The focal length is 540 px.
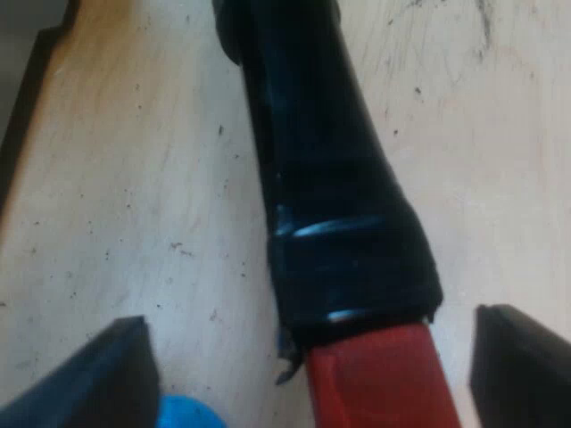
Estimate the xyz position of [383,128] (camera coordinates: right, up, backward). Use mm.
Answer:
(38, 42, -228)

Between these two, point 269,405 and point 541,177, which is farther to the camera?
point 541,177

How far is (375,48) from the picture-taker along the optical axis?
0.239 meters

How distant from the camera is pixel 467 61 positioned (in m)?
0.236

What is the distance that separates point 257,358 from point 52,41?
162 mm

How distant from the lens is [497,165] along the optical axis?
222mm

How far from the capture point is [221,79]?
0.236 metres

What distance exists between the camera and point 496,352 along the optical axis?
0.103 metres

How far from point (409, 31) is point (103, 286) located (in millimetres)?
169

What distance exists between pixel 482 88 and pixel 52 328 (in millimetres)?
199

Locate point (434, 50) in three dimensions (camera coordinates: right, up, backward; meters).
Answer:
(0.062, 0.078, -0.238)

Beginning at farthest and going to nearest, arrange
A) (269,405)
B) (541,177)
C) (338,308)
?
(541,177) > (269,405) > (338,308)

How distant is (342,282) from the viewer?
85mm

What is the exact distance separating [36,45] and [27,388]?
0.133 m

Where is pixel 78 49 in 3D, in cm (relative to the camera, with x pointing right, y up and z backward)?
(-9.5, 7.9, -24.2)

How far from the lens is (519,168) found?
0.727 feet

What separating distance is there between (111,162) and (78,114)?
2.7 centimetres

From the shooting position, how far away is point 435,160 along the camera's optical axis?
224 mm

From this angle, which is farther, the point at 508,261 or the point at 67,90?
the point at 67,90

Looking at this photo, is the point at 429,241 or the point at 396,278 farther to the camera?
the point at 429,241

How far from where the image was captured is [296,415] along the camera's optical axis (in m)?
0.197

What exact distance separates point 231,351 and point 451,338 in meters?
0.082

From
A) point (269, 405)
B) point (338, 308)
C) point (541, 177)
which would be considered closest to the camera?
point (338, 308)
